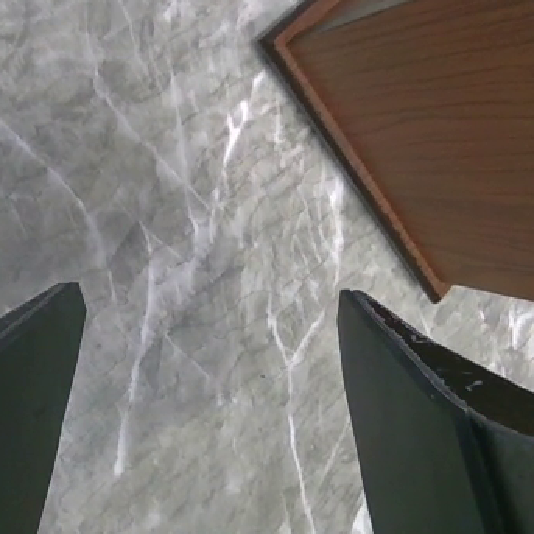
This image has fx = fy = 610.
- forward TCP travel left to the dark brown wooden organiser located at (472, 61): 6.9 cm
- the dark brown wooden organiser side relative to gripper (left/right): right
